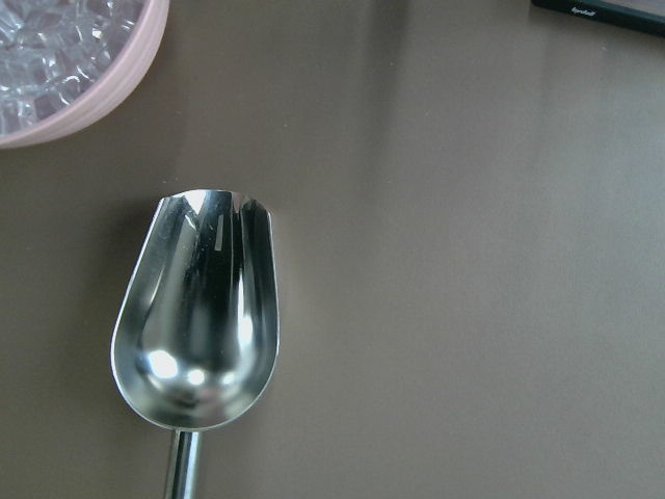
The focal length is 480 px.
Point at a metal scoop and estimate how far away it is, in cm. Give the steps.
Position in the image: (194, 345)
Edge pixels: (118, 321), (273, 366)
Apparent span = sqrt((273 - 118)^2 + (366 - 321)^2) = 161 px
True span ≈ 9.7 cm
Depth = focal length * true span / apparent span = 480 * 9.7 / 161 = 28.9 cm
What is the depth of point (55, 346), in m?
0.321
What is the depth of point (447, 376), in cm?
33.2
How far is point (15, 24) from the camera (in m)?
0.261
